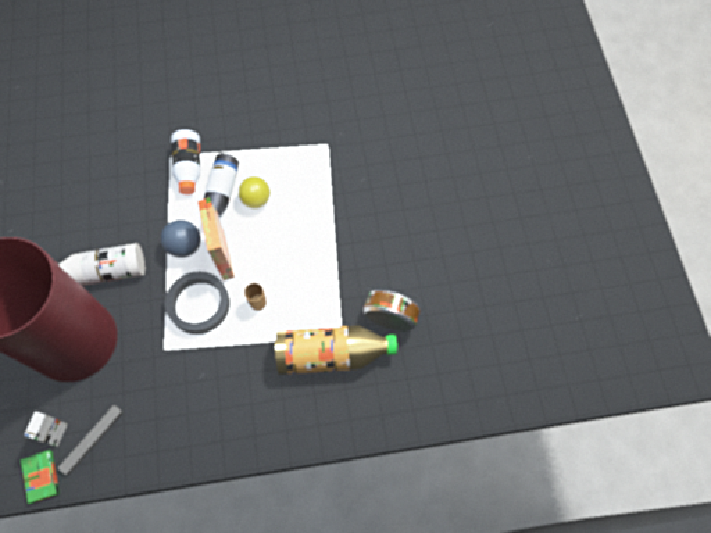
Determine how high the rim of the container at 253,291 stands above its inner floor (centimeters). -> 5.1 centimeters
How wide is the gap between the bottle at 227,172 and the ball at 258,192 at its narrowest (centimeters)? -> 1.2 centimeters
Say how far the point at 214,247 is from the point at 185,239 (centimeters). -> 10.5 centimeters
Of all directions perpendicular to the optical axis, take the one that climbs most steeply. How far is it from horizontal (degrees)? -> 23°
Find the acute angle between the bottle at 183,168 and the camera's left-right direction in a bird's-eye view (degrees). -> 83°
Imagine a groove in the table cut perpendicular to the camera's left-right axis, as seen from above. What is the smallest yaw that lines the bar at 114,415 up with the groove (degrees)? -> 38°
